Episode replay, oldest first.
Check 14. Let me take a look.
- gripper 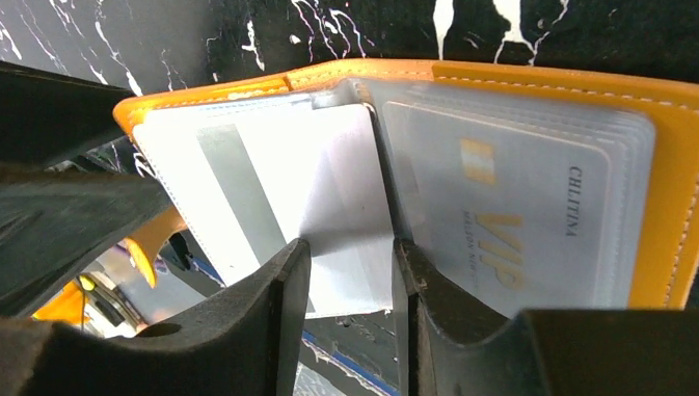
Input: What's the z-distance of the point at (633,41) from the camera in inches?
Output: about 3.0 inches
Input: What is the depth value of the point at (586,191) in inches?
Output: about 3.5 inches
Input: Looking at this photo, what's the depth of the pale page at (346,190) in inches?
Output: about 5.3 inches
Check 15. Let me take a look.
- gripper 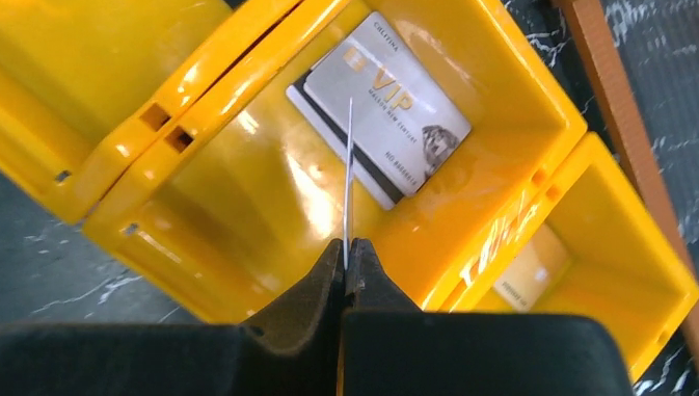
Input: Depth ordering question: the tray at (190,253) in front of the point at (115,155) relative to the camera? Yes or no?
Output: no
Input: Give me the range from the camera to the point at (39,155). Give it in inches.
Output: about 6.5 inches
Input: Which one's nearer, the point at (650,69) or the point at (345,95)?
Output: the point at (345,95)
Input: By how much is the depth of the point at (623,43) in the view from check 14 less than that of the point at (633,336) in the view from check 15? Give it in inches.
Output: 6.1 inches
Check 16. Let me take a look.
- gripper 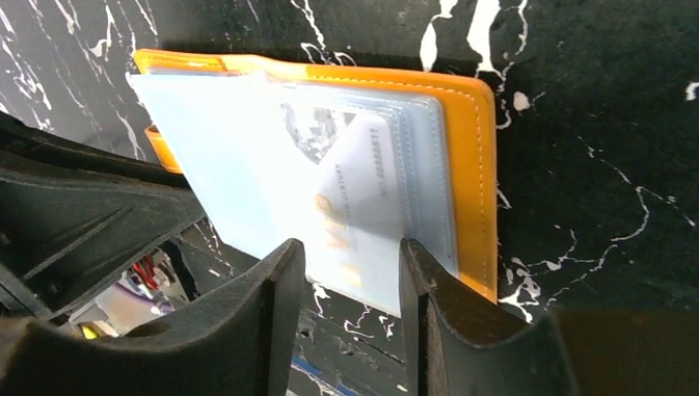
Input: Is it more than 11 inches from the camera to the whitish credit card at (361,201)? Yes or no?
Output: no
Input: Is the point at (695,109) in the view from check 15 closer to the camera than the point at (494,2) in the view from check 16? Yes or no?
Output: no
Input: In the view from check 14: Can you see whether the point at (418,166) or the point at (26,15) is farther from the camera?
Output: the point at (26,15)
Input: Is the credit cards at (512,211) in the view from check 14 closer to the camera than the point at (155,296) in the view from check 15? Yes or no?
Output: yes
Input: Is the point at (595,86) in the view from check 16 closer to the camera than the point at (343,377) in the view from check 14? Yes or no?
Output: yes
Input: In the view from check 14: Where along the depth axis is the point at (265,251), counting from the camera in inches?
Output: about 6.0 inches
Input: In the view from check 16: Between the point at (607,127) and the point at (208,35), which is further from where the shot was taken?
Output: the point at (208,35)
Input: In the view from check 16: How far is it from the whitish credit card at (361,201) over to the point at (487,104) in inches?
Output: about 2.3 inches
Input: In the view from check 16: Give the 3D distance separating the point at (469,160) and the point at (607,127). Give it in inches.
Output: about 1.3 inches
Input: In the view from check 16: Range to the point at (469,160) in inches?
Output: about 4.7 inches
